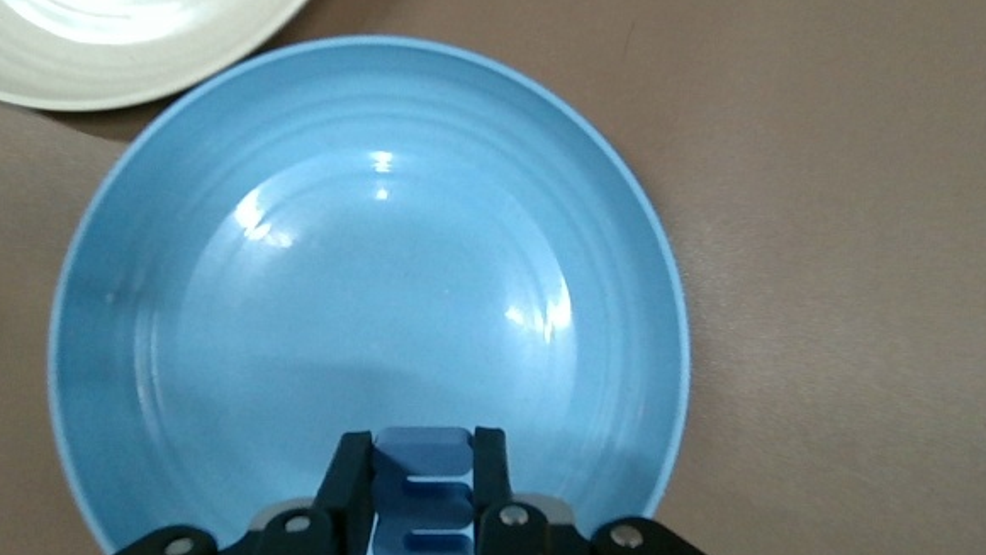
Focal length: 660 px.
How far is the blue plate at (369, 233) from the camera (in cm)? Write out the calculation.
True span ≈ 19.2 cm
Opposite edges: (56, 301), (675, 275)
Apparent span = sqrt((675 - 56)^2 + (301 - 275)^2) = 620 px
Distance from the camera = focal length * true span / apparent span = 660 * 19.2 / 620 = 20.4 cm
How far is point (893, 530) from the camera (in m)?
0.216
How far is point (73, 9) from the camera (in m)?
0.239
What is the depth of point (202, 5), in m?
0.236
